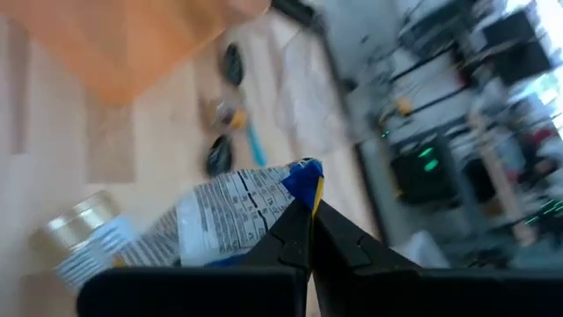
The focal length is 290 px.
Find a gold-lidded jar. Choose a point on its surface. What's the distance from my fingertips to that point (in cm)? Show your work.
Where the fingertips would meet: at (308, 208), depth ~ 10.9 cm
Gold-lidded jar: at (62, 237), depth ~ 20.4 cm
Forward = object depth - fingertip depth = 20.4 - 10.9 = 9.5 cm
Right of the fingertips ~ -16.8 cm
Down from the fingertips ~ 3.7 cm
Distance = sqrt(forward**2 + right**2 + down**2) = sqrt(9.5**2 + (-16.8)**2 + 3.7**2) = 19.7 cm
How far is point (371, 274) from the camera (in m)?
0.052
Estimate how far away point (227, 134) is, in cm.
41.6
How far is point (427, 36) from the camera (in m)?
3.393
